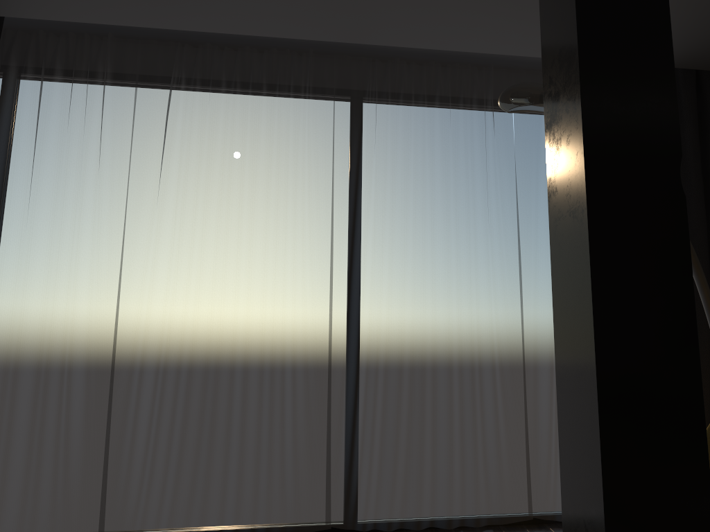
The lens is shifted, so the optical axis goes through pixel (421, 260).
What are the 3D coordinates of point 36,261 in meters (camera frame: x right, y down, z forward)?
(-1.98, 0.01, 3.13)

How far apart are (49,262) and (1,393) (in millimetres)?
687

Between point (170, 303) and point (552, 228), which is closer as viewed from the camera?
point (552, 228)

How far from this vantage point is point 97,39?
3.41 metres

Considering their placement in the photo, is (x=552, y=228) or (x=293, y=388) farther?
(x=293, y=388)

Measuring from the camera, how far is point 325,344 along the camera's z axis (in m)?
3.31

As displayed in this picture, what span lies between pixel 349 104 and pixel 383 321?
1.28 m

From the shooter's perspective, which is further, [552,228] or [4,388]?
[4,388]

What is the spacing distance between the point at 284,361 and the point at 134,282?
2.91ft

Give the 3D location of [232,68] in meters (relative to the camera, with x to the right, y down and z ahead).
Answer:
(-1.10, -1.11, 3.54)

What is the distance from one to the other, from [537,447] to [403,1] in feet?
7.99

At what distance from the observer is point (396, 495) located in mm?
3227

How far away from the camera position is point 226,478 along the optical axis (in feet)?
10.3

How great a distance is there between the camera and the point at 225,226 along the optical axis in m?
3.33

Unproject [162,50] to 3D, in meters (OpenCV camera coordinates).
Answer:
(-1.47, -1.19, 3.46)

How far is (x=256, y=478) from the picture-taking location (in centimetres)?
316

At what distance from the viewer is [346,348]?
3.37 m

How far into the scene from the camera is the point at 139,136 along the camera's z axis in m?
3.35

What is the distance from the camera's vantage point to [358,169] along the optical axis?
357cm

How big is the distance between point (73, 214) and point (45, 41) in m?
1.00

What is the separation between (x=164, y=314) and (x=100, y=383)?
17.8 inches
